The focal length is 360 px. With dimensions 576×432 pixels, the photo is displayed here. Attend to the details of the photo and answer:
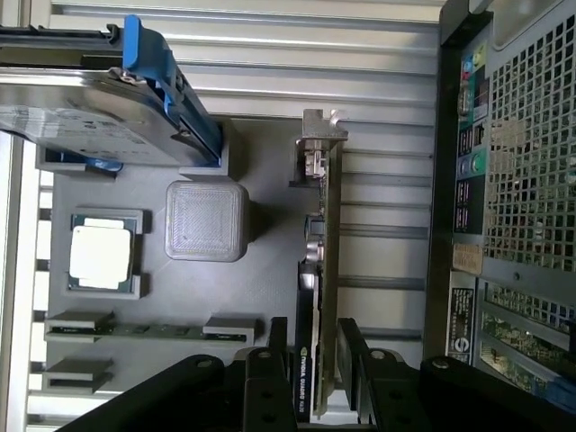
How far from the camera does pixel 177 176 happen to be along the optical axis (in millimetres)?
264

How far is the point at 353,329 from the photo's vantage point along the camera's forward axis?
14.5 centimetres

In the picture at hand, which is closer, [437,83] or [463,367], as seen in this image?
[463,367]

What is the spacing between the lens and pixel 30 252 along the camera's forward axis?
0.27 meters

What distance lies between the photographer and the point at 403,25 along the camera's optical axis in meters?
0.27

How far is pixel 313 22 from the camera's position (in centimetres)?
27.2

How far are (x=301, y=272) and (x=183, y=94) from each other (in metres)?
0.11

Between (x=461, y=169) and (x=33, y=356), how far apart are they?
347mm

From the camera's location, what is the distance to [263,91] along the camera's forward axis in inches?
10.72

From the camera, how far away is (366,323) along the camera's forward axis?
271 mm

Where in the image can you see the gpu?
(321, 269)

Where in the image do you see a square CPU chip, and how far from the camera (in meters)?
(102, 256), 0.250 meters

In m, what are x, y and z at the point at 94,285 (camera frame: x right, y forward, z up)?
(-0.139, 0.251, -0.047)

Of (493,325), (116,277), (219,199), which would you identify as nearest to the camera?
(219,199)

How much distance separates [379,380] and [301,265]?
0.347ft

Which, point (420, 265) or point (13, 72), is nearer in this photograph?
point (13, 72)

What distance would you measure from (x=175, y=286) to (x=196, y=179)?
81mm

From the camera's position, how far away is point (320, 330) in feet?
0.63

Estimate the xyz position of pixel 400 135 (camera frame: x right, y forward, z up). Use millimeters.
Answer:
(85, 271, 64)

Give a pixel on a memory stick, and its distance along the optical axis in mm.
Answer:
(135, 331), 251 mm
